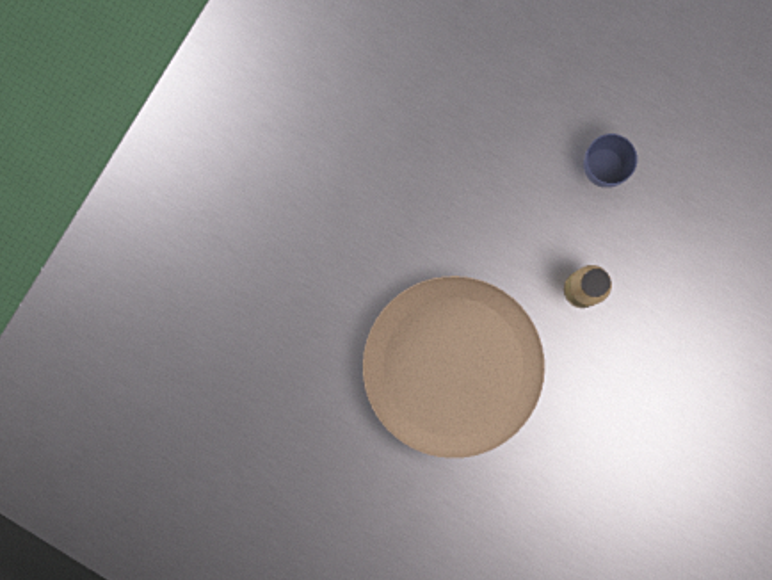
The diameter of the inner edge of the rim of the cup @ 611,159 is 5.4 cm.
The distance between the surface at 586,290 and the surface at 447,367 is 18.6 cm.
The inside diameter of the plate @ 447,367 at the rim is 20.3 cm.
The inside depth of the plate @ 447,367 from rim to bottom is 2.1 cm.
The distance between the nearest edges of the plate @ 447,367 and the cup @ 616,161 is 15.9 cm.
